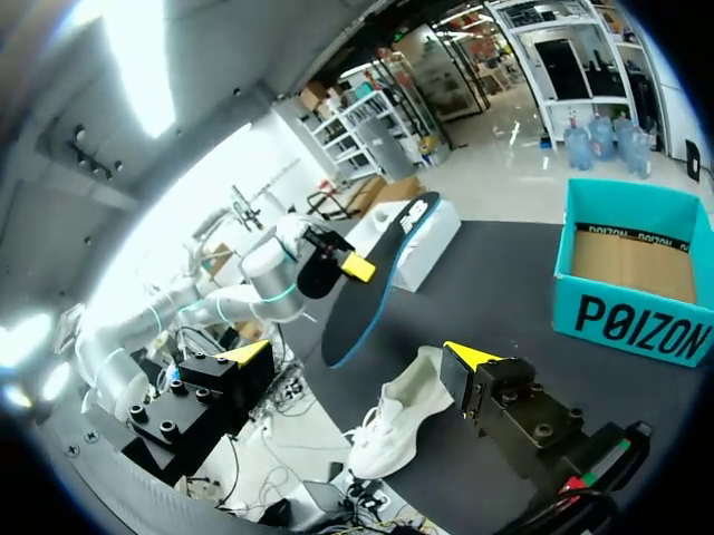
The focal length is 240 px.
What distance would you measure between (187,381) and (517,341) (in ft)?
1.59

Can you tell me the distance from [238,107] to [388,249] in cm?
539.6

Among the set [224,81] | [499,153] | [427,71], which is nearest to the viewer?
[499,153]

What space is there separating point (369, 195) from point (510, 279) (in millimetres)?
2494

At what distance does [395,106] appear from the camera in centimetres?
296.6

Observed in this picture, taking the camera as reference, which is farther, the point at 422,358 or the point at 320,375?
the point at 320,375

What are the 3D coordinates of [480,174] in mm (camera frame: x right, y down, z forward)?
(1420, -1036, 2375)

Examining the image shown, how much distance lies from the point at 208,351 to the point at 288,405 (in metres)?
0.93

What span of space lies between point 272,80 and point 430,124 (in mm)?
3545

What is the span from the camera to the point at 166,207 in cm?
338.9

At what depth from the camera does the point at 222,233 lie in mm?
3919

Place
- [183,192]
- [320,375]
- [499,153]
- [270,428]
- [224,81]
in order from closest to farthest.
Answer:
[320,375], [270,428], [499,153], [224,81], [183,192]

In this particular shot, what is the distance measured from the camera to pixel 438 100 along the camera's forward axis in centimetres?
437.8

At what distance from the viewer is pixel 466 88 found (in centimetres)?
378.5

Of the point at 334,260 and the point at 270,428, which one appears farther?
the point at 270,428

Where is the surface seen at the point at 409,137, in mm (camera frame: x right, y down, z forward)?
(788, -1938, 3241)

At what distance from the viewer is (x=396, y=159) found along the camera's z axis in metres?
3.45

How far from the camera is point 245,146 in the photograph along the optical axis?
13.383 feet

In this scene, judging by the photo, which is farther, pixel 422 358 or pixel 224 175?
pixel 224 175

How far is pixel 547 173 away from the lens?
5.415 ft

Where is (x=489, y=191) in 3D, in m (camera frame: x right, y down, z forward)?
(1.317, -0.726, 2.059)

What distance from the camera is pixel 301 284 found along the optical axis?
0.38 m

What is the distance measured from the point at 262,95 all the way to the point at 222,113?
0.99m
